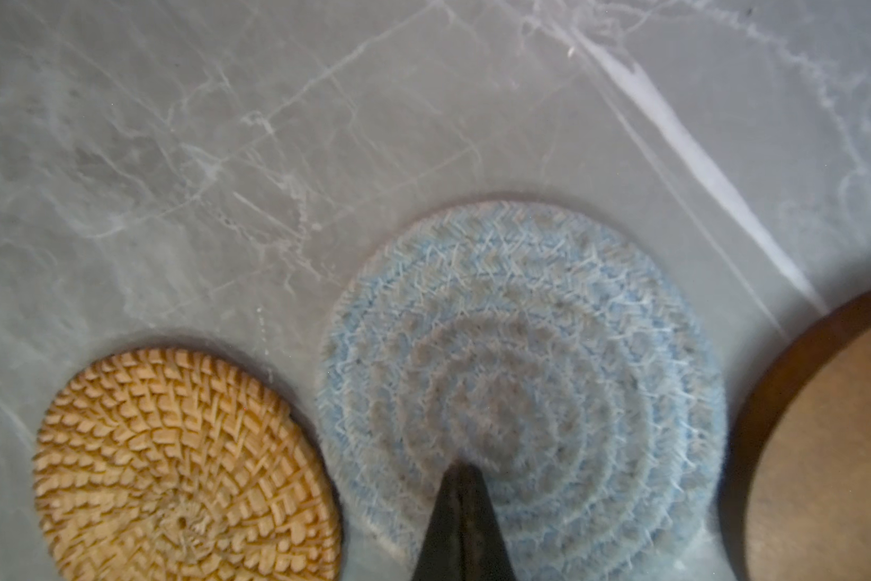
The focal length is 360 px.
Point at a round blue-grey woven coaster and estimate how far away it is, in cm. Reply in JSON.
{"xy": [516, 347], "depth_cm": 9.0}
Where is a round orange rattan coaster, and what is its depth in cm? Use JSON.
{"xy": [185, 501], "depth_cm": 11.2}
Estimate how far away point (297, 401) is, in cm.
10.7
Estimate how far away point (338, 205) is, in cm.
9.7
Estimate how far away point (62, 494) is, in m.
0.12
